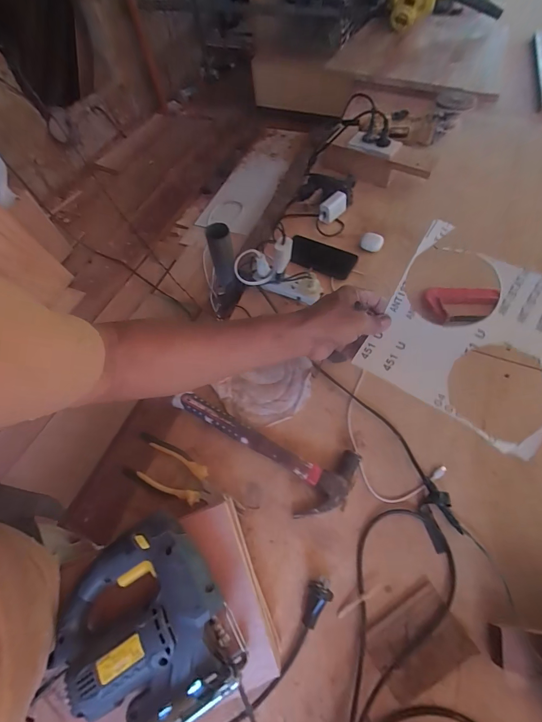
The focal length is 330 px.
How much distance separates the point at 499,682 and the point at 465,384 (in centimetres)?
41.4

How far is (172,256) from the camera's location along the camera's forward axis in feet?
6.160

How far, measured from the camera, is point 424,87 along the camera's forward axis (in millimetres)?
1012

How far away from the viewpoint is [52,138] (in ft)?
6.552

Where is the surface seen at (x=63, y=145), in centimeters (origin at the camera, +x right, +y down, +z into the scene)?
(-130.3, -136.0, 204.0)

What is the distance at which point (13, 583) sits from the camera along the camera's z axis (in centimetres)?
28.9

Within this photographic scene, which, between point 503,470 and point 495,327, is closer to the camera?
point 495,327

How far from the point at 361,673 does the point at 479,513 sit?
0.883 ft

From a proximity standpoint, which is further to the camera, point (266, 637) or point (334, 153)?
point (334, 153)

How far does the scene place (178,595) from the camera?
14.56 inches

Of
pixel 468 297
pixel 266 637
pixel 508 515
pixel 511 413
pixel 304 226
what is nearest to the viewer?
pixel 266 637

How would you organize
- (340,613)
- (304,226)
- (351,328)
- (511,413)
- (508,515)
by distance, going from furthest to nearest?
1. (304,226)
2. (511,413)
3. (508,515)
4. (340,613)
5. (351,328)

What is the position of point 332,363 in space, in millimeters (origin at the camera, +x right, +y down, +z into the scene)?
(111, 4, 603)

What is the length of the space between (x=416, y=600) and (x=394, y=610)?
33mm

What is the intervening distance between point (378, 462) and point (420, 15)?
1562 millimetres

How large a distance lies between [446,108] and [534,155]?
25.4 centimetres

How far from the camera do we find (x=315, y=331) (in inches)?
14.26

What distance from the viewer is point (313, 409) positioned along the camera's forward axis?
0.575 m

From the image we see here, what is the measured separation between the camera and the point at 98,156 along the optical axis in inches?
87.87

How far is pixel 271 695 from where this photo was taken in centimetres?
42.0

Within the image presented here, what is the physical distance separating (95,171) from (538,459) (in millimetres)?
2711

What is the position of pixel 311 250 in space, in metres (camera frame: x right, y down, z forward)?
(0.092, -0.253, 0.750)

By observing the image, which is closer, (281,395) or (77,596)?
(77,596)
